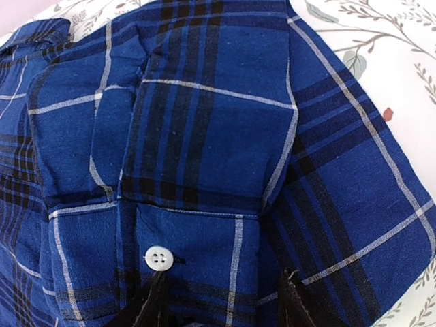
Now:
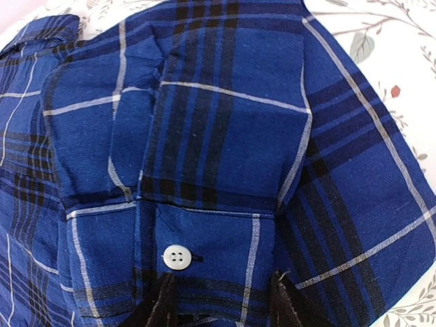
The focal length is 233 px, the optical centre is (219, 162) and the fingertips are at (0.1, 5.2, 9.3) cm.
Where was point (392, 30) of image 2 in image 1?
[385, 48]
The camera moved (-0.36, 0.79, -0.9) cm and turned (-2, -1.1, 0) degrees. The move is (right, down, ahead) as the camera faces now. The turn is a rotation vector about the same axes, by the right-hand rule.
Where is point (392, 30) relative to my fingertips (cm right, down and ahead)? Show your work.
Same point in image 1: (385, 48)
Lens distortion: too large to triangulate
Depth by eye ≈ 10.2 cm
Right of the camera ≈ 10.9 cm
Down from the camera ≈ -8.3 cm
From the fingertips = (right, down, depth) - fingertips = (10.9, -8.3, 10.2) - (0.1, 5.2, 9.3) = (10.8, -13.5, 0.9) cm
Between the fingers? no
